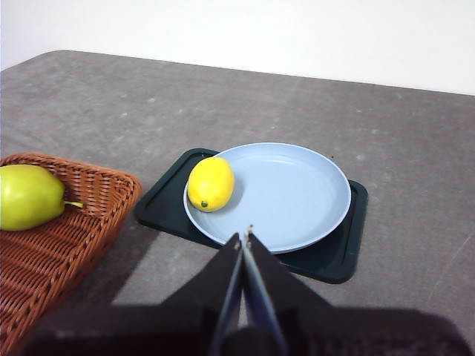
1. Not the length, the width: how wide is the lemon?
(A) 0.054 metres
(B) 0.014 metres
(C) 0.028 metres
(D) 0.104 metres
(A)
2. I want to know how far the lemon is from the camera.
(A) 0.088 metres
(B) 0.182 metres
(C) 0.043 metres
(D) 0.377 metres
(D)
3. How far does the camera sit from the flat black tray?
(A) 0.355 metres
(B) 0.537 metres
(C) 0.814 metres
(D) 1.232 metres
(A)
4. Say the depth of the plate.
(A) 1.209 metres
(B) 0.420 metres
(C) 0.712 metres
(B)
